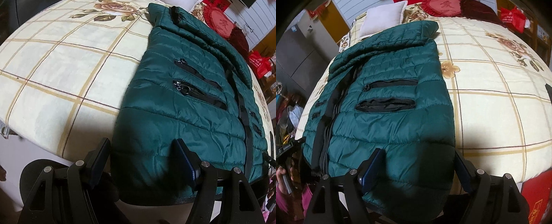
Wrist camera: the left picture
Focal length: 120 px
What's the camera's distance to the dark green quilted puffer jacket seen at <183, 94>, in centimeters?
14 centimeters
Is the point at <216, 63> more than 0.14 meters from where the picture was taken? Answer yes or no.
Yes
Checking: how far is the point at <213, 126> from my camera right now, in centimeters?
13 centimeters
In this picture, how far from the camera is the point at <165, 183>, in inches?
4 inches
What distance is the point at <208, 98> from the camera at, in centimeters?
16 centimeters
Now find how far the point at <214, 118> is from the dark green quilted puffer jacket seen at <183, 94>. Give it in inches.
2 inches
